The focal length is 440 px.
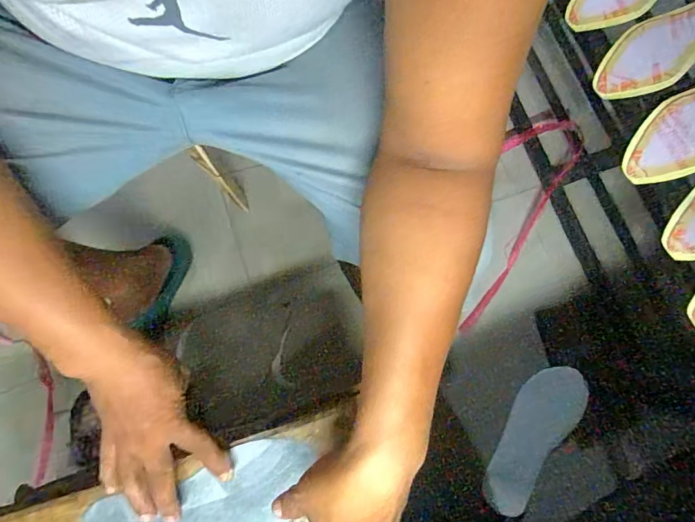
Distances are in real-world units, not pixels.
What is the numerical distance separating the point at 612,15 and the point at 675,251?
342 millimetres

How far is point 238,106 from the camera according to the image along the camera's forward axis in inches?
15.59

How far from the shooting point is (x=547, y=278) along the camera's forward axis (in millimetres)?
880

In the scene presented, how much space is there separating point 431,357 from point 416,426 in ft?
0.157

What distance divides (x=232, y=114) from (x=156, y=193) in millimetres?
584

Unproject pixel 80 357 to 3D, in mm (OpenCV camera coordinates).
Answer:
(-232, 83, 414)

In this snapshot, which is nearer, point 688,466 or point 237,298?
point 688,466

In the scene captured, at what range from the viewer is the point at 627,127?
741mm

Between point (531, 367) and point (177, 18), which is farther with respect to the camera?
point (531, 367)

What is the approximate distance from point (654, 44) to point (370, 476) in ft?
2.122

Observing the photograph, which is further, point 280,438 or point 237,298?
point 237,298

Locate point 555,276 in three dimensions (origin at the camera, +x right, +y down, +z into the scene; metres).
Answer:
(0.429, 0.030, 0.868)

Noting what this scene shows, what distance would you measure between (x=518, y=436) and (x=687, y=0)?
786mm

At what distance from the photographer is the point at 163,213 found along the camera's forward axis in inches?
36.11

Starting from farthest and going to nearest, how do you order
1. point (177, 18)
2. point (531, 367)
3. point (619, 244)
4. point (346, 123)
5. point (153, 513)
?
point (531, 367) > point (619, 244) > point (153, 513) > point (346, 123) > point (177, 18)

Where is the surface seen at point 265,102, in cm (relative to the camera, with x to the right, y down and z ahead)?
(-7.3, -14.4, 39.3)

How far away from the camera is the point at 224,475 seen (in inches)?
18.82

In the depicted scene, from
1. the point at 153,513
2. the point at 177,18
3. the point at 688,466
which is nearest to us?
the point at 177,18

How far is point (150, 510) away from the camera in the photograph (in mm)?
467

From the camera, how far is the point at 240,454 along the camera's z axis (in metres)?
0.492

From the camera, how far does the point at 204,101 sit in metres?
0.394

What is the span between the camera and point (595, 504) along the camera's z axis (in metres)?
0.695

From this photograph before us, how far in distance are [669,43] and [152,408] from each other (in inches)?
30.15
